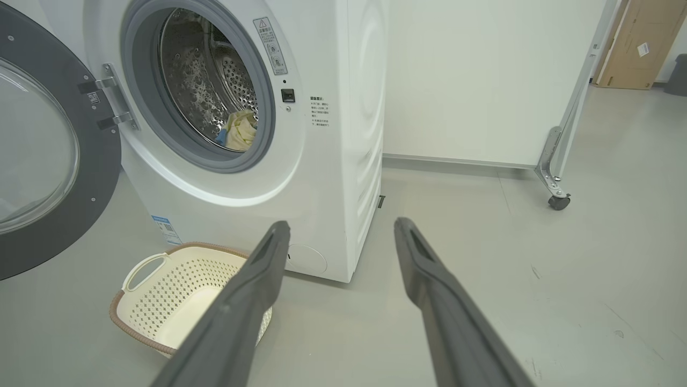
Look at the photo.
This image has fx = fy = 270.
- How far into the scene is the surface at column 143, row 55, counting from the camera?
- Approximately 509 mm.
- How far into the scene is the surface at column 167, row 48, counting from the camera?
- Approximately 563 mm.
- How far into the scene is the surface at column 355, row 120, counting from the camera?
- Approximately 494 mm.
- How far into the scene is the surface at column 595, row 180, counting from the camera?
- Approximately 1058 mm.
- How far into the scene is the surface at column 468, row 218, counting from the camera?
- Approximately 898 mm.
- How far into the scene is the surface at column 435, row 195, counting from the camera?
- Approximately 1014 mm.
